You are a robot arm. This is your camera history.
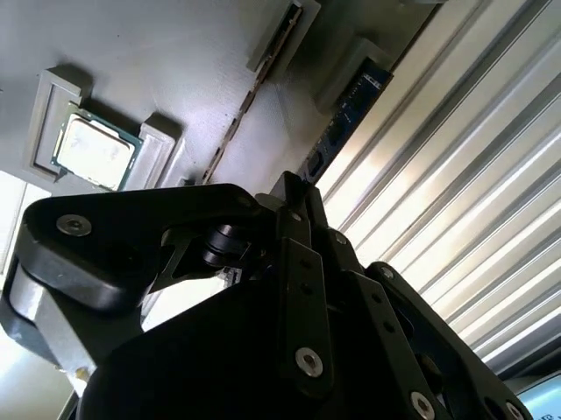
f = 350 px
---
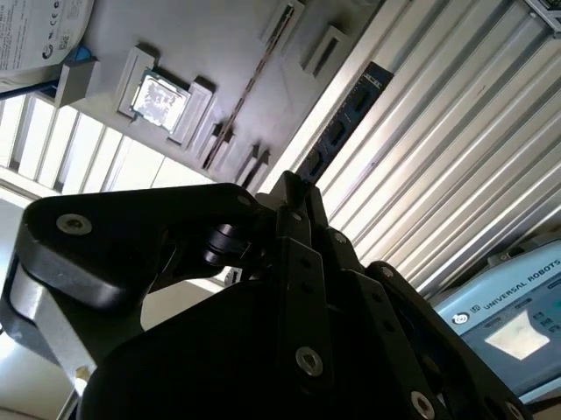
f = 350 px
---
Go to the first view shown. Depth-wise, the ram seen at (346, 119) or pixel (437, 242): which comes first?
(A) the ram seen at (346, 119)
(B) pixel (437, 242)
A
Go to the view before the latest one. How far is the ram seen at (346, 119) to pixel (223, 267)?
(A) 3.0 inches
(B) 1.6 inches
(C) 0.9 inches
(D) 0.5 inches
A
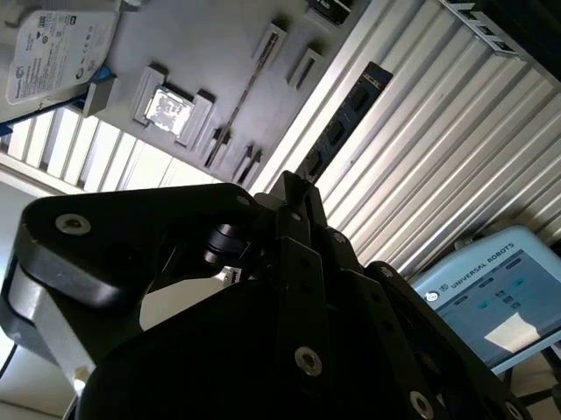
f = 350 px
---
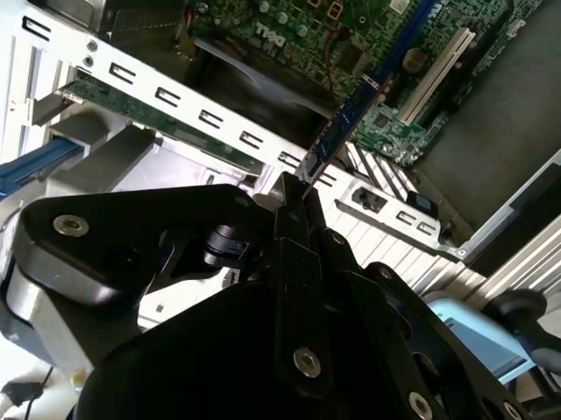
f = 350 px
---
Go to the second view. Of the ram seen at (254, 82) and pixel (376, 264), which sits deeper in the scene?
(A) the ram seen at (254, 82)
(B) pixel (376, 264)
A
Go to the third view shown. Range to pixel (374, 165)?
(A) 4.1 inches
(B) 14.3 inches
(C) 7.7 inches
B
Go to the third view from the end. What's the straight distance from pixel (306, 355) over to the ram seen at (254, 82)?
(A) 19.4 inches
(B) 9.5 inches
B
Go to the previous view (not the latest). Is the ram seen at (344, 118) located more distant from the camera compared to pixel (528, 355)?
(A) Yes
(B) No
B
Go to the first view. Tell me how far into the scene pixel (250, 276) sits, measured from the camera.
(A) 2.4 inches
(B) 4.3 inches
B
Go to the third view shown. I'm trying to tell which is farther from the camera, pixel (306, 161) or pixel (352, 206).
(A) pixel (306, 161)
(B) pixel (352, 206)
B
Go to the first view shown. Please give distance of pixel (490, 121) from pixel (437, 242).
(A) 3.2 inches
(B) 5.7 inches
A
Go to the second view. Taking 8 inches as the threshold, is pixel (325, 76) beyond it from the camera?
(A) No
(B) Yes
B
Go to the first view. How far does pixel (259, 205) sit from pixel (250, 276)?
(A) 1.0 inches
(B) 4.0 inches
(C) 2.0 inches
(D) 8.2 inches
A
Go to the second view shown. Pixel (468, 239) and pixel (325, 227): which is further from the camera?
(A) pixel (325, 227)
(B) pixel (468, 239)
B
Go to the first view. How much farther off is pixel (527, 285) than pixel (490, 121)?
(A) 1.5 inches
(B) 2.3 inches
B
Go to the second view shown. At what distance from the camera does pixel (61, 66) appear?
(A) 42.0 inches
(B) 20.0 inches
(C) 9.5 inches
C
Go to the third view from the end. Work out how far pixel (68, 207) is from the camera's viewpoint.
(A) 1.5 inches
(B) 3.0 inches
B
